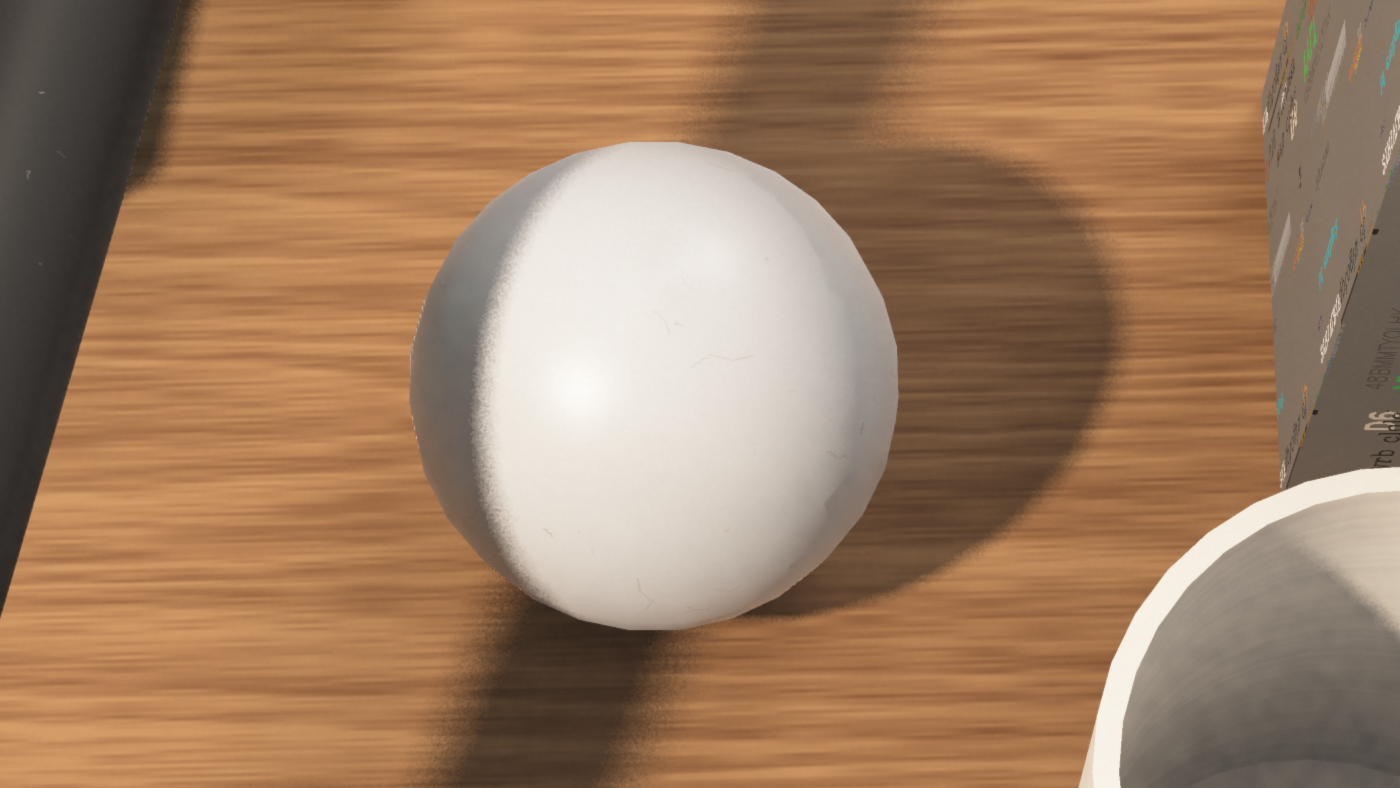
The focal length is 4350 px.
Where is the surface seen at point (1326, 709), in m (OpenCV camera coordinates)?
(0.084, 0.042, 0.584)

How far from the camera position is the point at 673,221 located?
56.8cm

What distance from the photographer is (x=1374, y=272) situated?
550mm

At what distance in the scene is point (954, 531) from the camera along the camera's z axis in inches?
24.45

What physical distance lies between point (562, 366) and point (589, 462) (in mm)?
13

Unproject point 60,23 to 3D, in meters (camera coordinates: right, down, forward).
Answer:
(-0.074, -0.043, 0.501)

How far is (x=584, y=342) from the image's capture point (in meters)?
0.562

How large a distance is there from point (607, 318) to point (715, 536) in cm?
3.2

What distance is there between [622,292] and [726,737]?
0.255ft

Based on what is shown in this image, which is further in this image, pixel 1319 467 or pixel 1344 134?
pixel 1319 467

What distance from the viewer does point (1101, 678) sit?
2.008 ft

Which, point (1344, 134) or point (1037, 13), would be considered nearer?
point (1344, 134)

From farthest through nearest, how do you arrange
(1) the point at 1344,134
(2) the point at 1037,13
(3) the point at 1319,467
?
(2) the point at 1037,13, (3) the point at 1319,467, (1) the point at 1344,134

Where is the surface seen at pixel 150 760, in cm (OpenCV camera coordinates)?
(-7.7, 5.1, 60.7)

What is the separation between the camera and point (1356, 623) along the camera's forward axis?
55.4 cm

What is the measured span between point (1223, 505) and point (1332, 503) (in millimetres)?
110

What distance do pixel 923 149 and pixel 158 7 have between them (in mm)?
169

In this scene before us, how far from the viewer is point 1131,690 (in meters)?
0.510

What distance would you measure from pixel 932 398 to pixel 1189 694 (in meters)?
0.086

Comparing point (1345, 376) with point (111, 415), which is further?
point (111, 415)

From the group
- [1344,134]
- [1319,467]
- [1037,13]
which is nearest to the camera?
[1344,134]

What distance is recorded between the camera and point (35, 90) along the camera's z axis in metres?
0.499

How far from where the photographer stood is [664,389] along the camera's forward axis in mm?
560
